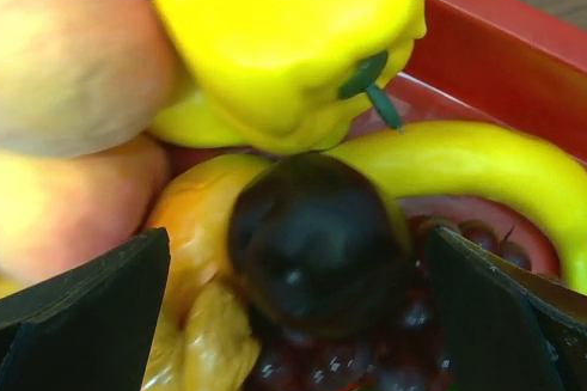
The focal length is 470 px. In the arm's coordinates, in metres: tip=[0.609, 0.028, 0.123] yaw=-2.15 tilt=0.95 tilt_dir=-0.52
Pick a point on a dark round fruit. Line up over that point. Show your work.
Dark round fruit: pixel (320, 245)
Where the gripper would land: (295, 237)
Error right in the image ≈ 0.009 m
Error up in the image ≈ -0.003 m
Image right, in the arm's axes = (cos(yaw), sin(yaw)) = (cos(-2.15), sin(-2.15)) = (-0.547, -0.837)
Image up, in the arm's axes = (-sin(yaw), cos(yaw)) = (0.837, -0.547)
Move = error right × image right + error up × image up = 0.009 × (-0.547, -0.837) + (-0.003) × (0.837, -0.547) = (-0.007, -0.006) m
Target = tip + move = (0.609, 0.028) + (-0.007, -0.006) = (0.602, 0.022) m
Length of the move = √((-0.007)² + (-0.006)²) = 0.009 m
Lined up to begin with (within 0.02 m)? 0.009 < 0.02, so yes
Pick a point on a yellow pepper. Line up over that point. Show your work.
Yellow pepper: pixel (279, 6)
Where the gripper would land: (295, 237)
Error right in the image ≈ -0.002 m
Error up in the image ≈ 0.061 m
Image right, in the arm's axes = (cos(yaw), sin(yaw)) = (cos(-2.15), sin(-2.15)) = (-0.547, -0.837)
Image up, in the arm's axes = (-sin(yaw), cos(yaw)) = (0.837, -0.547)
Move = error right × image right + error up × image up = -0.002 × (-0.547, -0.837) + 0.061 × (0.837, -0.547) = (0.052, -0.032) m
Target = tip + move = (0.609, 0.028) + (0.052, -0.032) = (0.661, -0.004) m
Length of the move = √(0.052² + (-0.032)²) = 0.061 m
Lined up to begin with (within 0.02 m)? 0.061 ≥ 0.02, so no
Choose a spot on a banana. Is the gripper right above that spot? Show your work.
Banana: pixel (494, 167)
Where the gripper would land: (295, 237)
Error right in the image ≈ 0.079 m
Error up in the image ≈ 0.027 m
Image right, in the arm's axes = (cos(yaw), sin(yaw)) = (cos(-2.15), sin(-2.15)) = (-0.547, -0.837)
Image up, in the arm's axes = (-sin(yaw), cos(yaw)) = (0.837, -0.547)
Move = error right × image right + error up × image up = 0.079 × (-0.547, -0.837) + 0.027 × (0.837, -0.547) = (-0.021, -0.081) m
Target = tip + move = (0.609, 0.028) + (-0.021, -0.081) = (0.588, -0.053) m
Length of the move = √((-0.021)² + (-0.081)²) = 0.084 m
Lined up (within 0.02 m)? 0.084 ≥ 0.02, so no
